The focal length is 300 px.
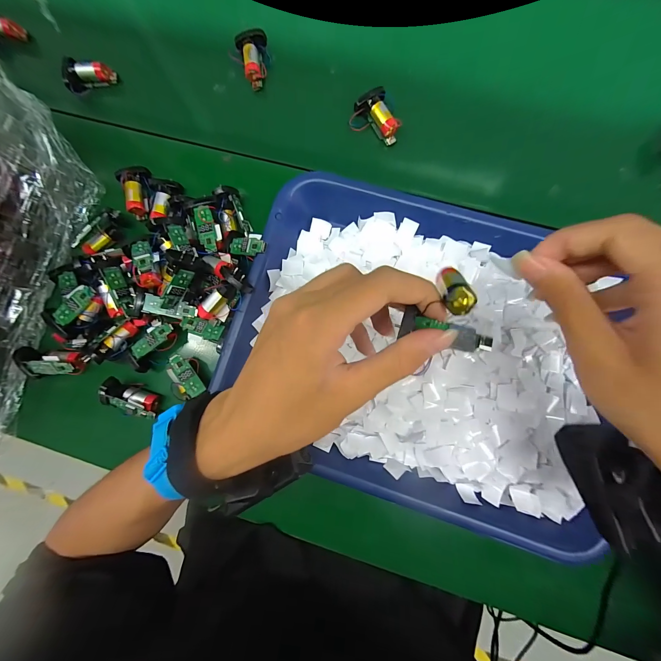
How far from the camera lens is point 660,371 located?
128mm

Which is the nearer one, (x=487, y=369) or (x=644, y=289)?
(x=644, y=289)

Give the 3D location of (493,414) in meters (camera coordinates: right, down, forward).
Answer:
(0.134, 0.069, 0.247)

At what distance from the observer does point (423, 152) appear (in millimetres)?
772

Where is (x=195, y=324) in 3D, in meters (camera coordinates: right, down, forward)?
(-0.123, -0.005, 0.274)

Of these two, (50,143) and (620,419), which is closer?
(620,419)

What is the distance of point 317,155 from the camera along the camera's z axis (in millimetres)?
747

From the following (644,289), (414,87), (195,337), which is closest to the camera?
(644,289)

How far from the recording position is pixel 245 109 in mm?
602

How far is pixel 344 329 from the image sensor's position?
14.5 cm

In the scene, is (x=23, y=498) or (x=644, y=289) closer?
(x=644, y=289)

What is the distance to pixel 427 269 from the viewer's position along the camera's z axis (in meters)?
0.281

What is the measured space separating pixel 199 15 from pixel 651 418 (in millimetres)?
767

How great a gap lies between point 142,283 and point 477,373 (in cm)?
29.3

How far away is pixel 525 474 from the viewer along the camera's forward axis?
0.247m

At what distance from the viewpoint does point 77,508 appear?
23.3 centimetres

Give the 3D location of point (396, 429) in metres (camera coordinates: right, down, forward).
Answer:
(0.057, 0.086, 0.261)

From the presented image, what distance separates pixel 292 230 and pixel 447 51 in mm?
688

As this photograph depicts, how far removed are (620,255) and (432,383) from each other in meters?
0.148

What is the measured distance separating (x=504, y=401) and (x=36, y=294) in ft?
1.477

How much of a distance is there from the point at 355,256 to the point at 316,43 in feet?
2.056

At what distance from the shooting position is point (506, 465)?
0.246m

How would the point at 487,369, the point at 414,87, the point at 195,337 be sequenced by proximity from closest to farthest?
the point at 487,369 < the point at 195,337 < the point at 414,87
